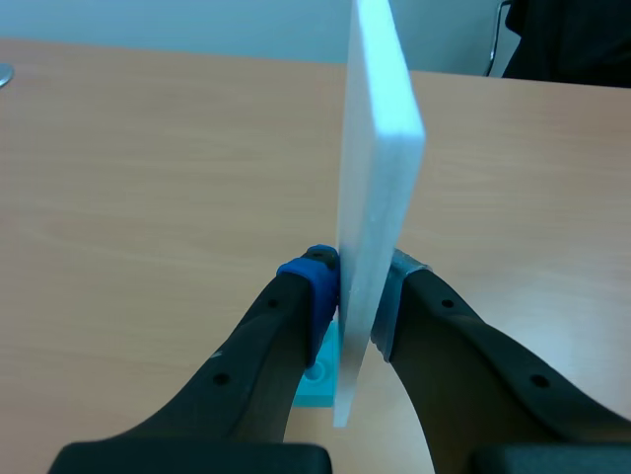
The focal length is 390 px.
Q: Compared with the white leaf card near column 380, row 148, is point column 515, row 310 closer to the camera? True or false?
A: False
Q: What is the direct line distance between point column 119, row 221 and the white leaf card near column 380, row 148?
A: 25.5 cm
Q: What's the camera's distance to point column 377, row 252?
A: 7.4 cm
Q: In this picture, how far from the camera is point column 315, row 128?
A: 33.4 cm
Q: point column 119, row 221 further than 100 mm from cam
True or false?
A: True
